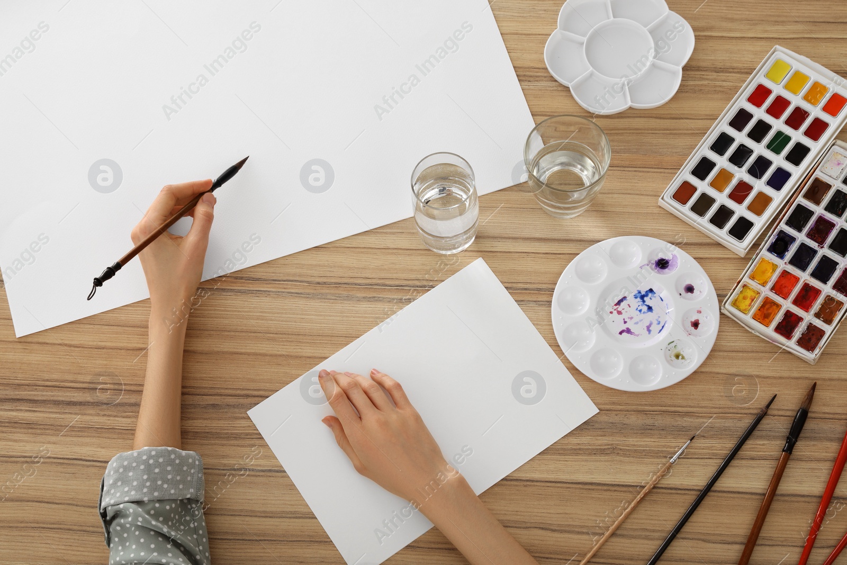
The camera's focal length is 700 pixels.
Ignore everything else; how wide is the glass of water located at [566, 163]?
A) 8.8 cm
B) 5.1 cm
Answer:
A) 8.8 cm
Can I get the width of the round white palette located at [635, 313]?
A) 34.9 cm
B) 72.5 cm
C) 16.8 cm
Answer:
C) 16.8 cm
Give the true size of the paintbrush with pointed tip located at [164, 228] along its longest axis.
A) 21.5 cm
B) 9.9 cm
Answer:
A) 21.5 cm
